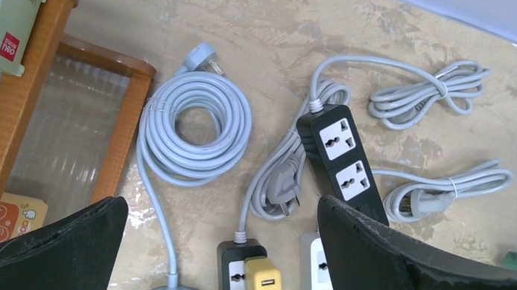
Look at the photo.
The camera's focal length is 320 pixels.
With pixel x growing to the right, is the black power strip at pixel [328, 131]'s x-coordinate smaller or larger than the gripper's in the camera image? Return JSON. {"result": "larger"}
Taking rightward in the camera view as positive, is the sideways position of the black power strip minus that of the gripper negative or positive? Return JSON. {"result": "positive"}
